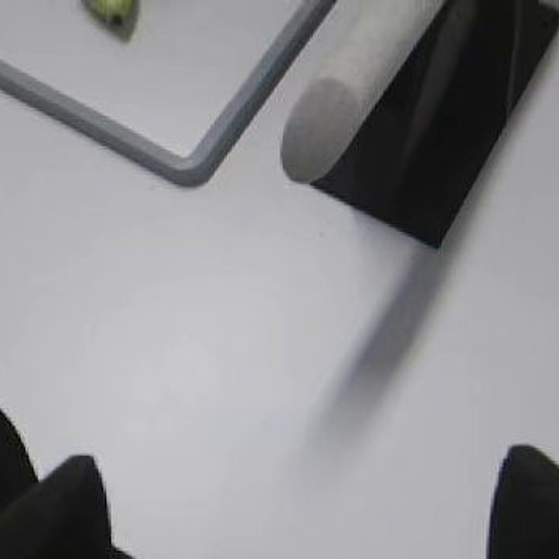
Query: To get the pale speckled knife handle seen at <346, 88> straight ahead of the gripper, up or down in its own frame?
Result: up
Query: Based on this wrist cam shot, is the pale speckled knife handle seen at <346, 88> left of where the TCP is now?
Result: Nope
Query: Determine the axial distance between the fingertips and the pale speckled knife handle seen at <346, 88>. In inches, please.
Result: 4.7
